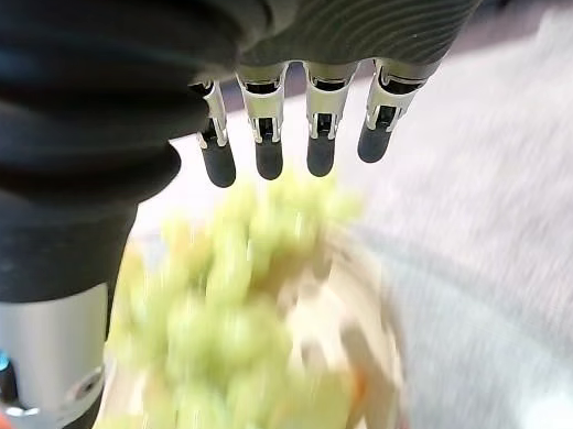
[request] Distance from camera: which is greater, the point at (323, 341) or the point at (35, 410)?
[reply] the point at (323, 341)
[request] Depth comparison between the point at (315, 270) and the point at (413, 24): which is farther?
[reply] the point at (315, 270)
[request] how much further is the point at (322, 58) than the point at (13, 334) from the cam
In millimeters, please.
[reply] 37mm
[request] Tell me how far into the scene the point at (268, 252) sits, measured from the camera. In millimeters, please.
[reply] 172mm
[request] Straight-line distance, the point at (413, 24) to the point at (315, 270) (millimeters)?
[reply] 111mm
